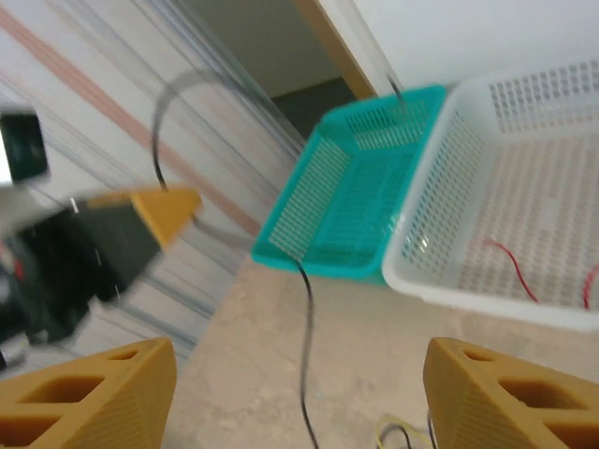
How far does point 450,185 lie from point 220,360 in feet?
1.640

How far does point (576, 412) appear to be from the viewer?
6.0cm

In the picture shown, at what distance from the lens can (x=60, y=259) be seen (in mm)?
203

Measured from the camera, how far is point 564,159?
1.577 ft

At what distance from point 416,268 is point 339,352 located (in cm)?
17.5

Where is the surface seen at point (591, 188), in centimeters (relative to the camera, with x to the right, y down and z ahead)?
(35.2, -4.0, 43.8)

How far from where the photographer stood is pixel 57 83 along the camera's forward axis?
630 millimetres

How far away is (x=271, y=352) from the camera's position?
0.614 metres

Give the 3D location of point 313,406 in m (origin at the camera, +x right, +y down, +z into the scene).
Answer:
(0.022, 0.255, 0.508)

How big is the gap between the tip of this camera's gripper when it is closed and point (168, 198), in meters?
0.157

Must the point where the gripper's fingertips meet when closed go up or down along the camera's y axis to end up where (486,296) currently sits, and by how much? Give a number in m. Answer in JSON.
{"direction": "down", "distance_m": 0.036}

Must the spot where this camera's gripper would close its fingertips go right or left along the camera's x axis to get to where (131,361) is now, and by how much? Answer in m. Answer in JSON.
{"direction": "left", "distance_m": 0.036}

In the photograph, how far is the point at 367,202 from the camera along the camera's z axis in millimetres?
673

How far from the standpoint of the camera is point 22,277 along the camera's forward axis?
7.46 inches

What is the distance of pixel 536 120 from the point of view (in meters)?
0.518

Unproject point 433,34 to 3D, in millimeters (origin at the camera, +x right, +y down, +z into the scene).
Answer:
(234, -322, 627)

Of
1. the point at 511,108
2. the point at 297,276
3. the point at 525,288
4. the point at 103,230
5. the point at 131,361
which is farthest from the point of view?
the point at 297,276

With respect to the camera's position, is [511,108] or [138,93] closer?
[511,108]

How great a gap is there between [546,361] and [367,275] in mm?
201

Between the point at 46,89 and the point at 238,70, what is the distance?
0.379 meters

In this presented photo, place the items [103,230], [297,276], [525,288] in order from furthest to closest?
[297,276] → [525,288] → [103,230]

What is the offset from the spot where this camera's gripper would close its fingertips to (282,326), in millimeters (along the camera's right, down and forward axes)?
(-27, 145, 538)

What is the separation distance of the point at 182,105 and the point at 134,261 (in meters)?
0.640

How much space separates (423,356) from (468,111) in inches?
14.01

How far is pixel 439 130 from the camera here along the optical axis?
518mm

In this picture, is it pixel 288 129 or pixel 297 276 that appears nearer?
pixel 297 276

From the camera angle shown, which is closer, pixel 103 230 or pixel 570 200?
pixel 103 230
